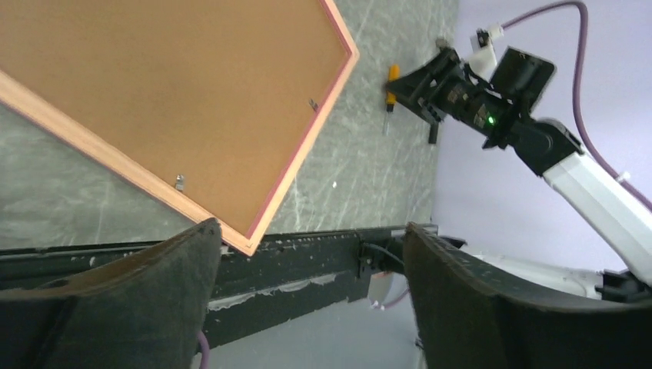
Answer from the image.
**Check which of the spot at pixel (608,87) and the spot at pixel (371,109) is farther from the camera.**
the spot at pixel (608,87)

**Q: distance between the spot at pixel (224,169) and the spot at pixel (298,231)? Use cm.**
15.9cm

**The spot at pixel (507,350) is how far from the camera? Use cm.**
6.4cm

